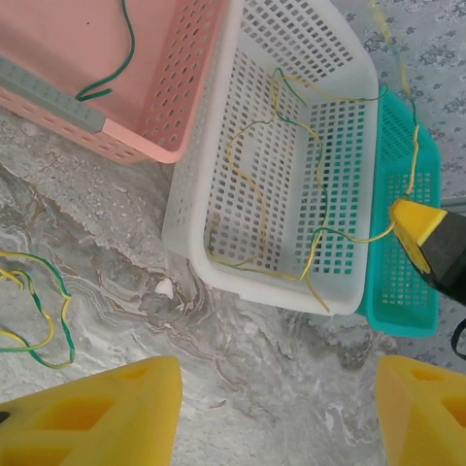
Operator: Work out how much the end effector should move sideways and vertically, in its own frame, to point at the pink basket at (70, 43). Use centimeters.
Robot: left by 17.5, up by 8.0
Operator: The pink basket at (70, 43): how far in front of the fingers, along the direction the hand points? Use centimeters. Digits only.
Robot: 28.5
